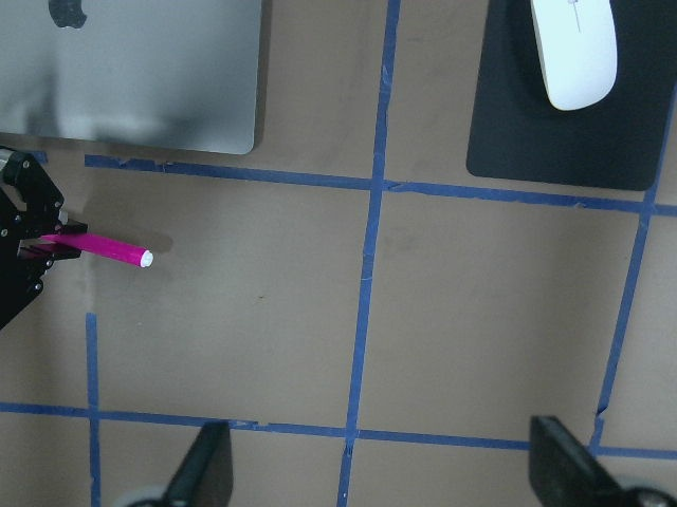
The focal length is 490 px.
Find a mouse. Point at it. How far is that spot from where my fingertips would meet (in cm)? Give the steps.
Where the fingertips would meet: at (376, 430), depth ≈ 16.0 cm
Mouse: at (573, 48), depth ≈ 37.8 cm
Forward = object depth − fingertip depth = 37.8 − 16.0 = 21.8 cm
Right of the fingertips ≈ 16.8 cm
Down from the fingertips ≈ -21.6 cm
Straight-line distance = √(forward² + right² + down²) = √(21.8² + 16.8² + (-21.6)²) = 35.0 cm
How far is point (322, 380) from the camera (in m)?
0.462
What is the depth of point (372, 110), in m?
0.409
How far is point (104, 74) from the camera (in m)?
0.395
